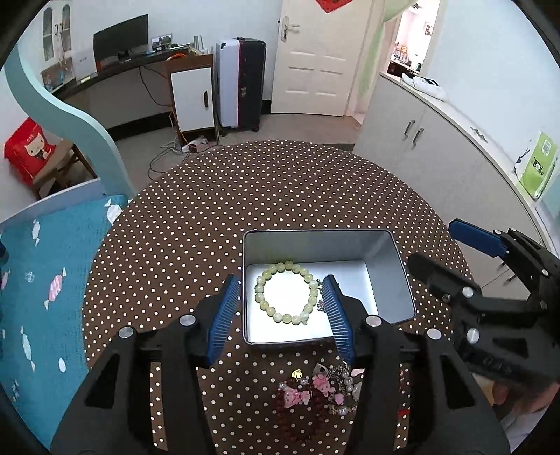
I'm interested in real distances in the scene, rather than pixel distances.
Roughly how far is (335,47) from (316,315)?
2198 millimetres

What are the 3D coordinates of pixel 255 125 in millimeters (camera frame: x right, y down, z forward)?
(-206, -840, 1663)

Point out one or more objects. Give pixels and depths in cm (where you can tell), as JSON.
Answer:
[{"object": "pale green bead bracelet", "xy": [284, 293]}, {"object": "polka-dot desk", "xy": [280, 182], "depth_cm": 32.4}, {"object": "open metal tin", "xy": [399, 280], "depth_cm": 17.7}]

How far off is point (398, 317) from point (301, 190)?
220mm

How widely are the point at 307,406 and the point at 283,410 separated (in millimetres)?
24

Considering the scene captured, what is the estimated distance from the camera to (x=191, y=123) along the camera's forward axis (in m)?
1.319

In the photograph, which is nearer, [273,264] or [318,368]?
[318,368]

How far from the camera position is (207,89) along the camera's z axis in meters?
1.149

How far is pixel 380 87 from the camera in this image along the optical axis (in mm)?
935

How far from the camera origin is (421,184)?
88.8 centimetres

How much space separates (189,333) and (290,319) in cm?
14.9

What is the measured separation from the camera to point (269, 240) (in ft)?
0.651

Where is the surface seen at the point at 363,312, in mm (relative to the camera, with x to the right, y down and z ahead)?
(36, 38, 83)

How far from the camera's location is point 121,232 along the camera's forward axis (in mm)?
242

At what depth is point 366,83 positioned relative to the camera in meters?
1.809

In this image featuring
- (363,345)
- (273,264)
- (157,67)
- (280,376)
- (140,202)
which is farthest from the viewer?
(157,67)

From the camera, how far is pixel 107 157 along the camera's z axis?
0.488m

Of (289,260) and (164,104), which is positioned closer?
(289,260)
